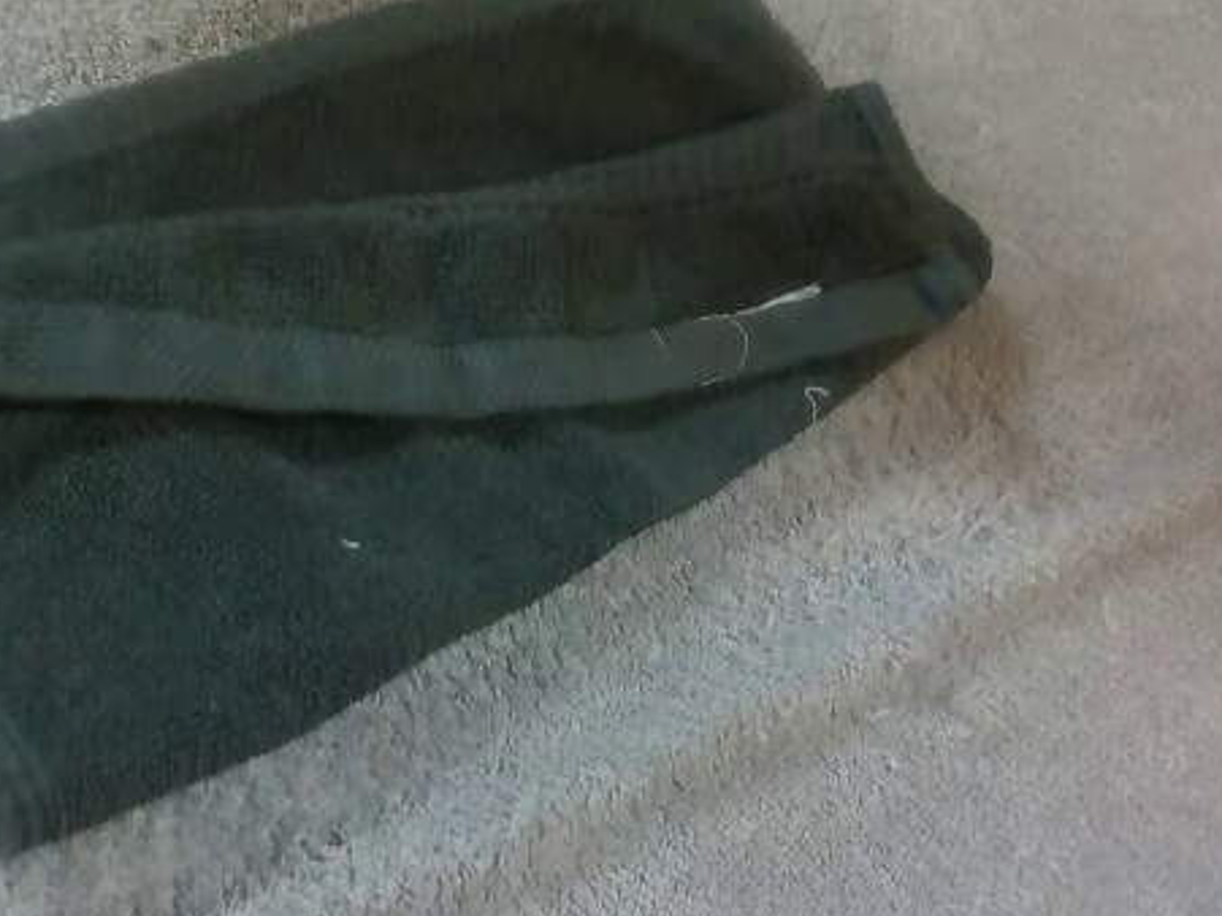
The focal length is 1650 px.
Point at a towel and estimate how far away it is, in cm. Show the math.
Pixel: (158, 405)
Endpoints: (221, 60), (463, 632)
Apparent span = sqrt((463 - 221)^2 + (632 - 60)^2) = 621 px
Physical span ≈ 12.6 cm
Distance = focal length * physical span / apparent span = 1650 * 12.6 / 621 = 33.5 cm
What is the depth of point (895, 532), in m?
0.385
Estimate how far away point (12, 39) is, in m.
0.315
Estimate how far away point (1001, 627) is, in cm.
39.2
